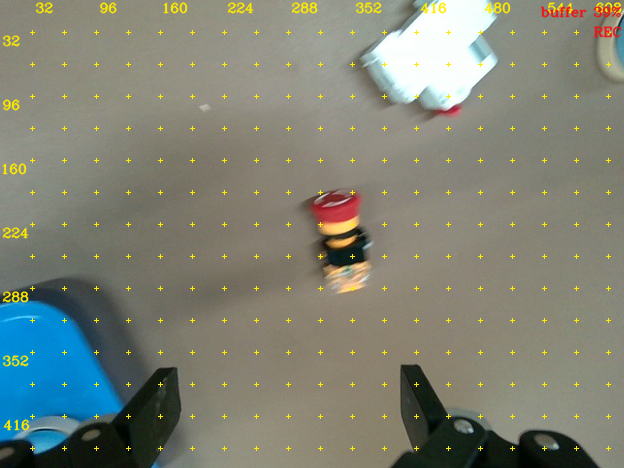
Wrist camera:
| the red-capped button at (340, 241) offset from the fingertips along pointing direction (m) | 0.13 |
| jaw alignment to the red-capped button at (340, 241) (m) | right: 0.03 and up: 0.04 |
